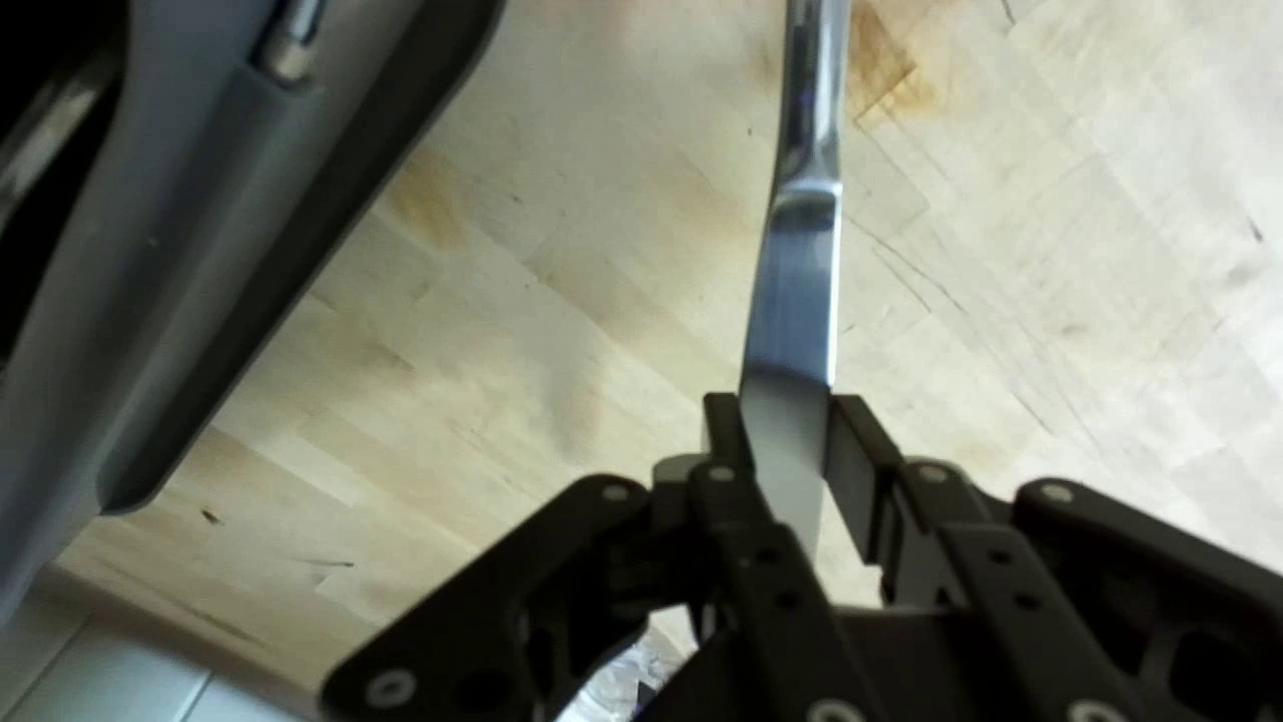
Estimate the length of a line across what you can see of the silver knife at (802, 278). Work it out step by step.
Physical span ≈ 1.7 cm
Opposite edges: (756, 275), (839, 282)
Apparent span = √((839 - 756)² + (282 - 275)²) = 83 px
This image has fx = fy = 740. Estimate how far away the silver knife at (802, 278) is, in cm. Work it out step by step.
Depth = focal length · physical span / apparent span = 740 · 1.7 / 83 = 15.2 cm
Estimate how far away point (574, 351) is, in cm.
28.8
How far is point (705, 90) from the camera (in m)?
0.229
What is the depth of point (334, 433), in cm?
32.1
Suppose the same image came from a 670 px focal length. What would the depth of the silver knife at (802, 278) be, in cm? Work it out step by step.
Depth = focal length · physical span / apparent span = 670 · 1.7 / 83 = 13.7 cm
